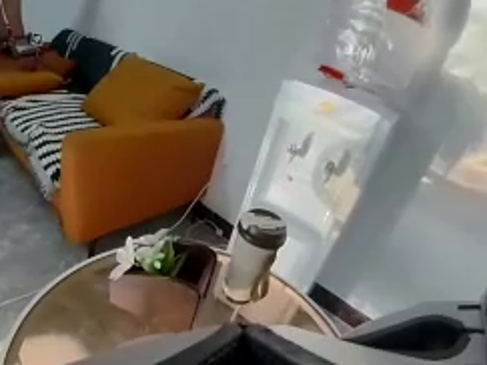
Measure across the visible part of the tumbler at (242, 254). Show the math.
Actual size ≈ 8.7 cm
Edge pixels: (226, 249), (272, 264)
Size in the image = √((272 - 226)² + (264 - 249)²) = 48 px
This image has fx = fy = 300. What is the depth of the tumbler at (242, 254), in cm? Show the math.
Distance from the camera = focal length × actual size / size in the image = 300 × 8.7 / 48 = 54.4 cm
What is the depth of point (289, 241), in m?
0.852
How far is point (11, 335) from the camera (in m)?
0.368
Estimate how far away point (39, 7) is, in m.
2.151
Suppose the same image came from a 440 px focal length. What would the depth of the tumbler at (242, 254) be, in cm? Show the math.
Distance from the camera = focal length × actual size / size in the image = 440 × 8.7 / 48 = 79.7 cm
